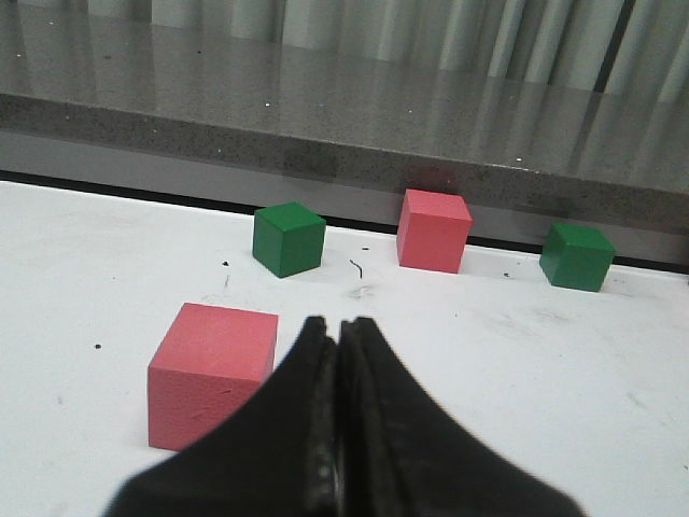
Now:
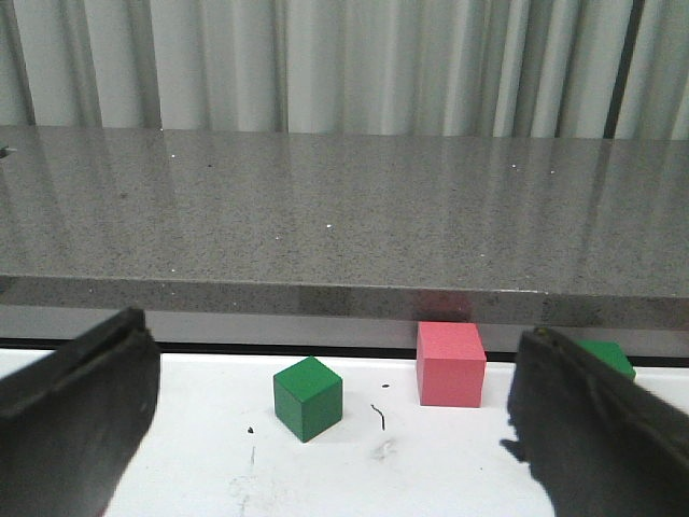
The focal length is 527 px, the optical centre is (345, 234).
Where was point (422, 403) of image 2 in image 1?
[401, 264]
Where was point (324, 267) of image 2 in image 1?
[315, 128]
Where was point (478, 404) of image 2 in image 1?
[457, 270]
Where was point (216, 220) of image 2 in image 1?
[204, 85]
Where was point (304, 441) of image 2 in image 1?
[279, 276]
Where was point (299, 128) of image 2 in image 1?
[293, 43]
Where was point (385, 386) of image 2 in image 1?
[365, 249]
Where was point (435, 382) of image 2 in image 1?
[417, 241]
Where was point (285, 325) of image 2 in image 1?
[269, 182]
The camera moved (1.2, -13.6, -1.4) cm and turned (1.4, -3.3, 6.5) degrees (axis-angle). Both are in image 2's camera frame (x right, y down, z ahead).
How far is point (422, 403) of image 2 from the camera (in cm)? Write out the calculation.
Same point in image 1: (401, 264)
Lens distortion: small
Without the rotation = (401, 264) rotated by (-1.4, 3.3, -6.5) degrees = (436, 269)
Shift in y = 269 - 403 = -134 px
Pixels from centre = 269 - 234 = 35 px
Depth = (focal length · move down - pixels from centre · move ahead) / shift = (527 · (-13.6) - 35 · (-1.4)) / (-134) = (-7167.2 - (-49)) / (-134) = -7118.2 / (-134) = 53.1 cm
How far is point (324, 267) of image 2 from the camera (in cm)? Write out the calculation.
Same point in image 1: (315, 128)
Lens distortion: small
Without the rotation = (315, 128) rotated by (-1.4, 3.3, -6.5) degrees = (334, 144)
Shift in y = 144 - 267 = -123 px
Pixels from centre = 144 - 234 = -90 px
Depth = (focal length · move down - pixels from centre · move ahead) / shift = (527 · (-13.6) - (-90) · (-1.4)) / (-123) = (-7167.2 - 126) / (-123) = -7293.2 / (-123) = 59.3 cm
